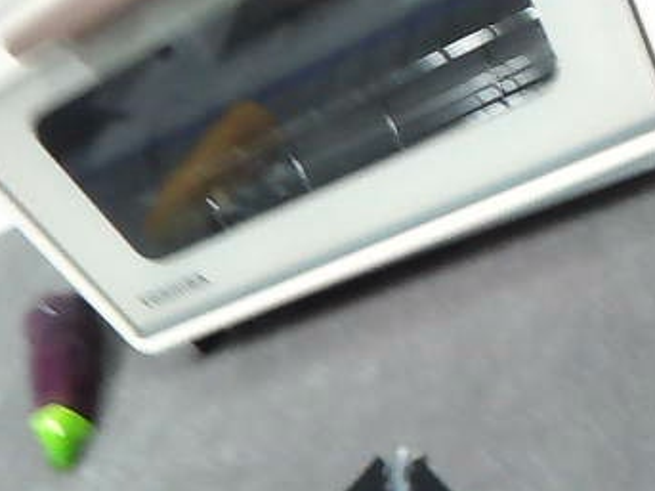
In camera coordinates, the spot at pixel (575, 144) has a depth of 36 centimetres.
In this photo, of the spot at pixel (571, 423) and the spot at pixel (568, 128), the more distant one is the spot at pixel (568, 128).
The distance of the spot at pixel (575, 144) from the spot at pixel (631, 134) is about 2 centimetres.
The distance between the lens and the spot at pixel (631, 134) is 35 centimetres.
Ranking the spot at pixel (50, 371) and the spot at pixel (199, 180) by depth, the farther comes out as the spot at pixel (50, 371).
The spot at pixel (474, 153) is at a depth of 37 centimetres.
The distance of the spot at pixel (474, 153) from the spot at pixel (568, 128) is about 4 centimetres.
